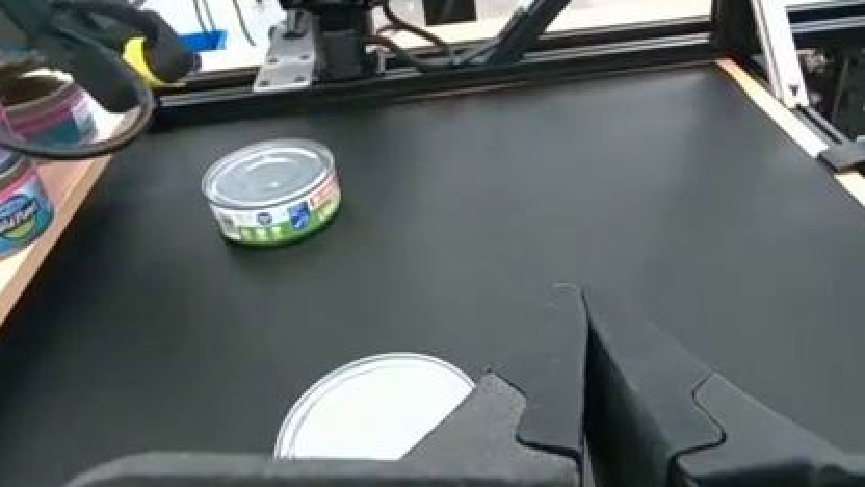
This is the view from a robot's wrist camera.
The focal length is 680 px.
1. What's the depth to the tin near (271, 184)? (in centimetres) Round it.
About 44 cm.
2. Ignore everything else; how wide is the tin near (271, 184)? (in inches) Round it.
About 3 in.
